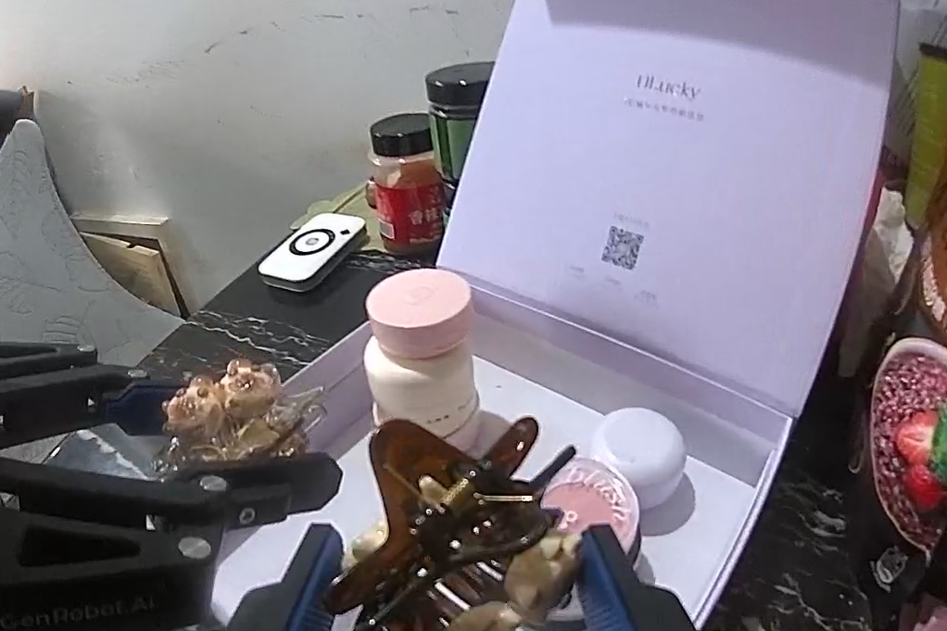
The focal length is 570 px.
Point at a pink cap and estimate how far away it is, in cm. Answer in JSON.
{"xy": [418, 309], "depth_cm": 26.1}
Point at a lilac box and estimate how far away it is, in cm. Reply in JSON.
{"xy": [655, 225], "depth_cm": 26.2}
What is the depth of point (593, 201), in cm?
28.0
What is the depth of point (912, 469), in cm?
18.1
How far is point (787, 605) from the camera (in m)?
0.224
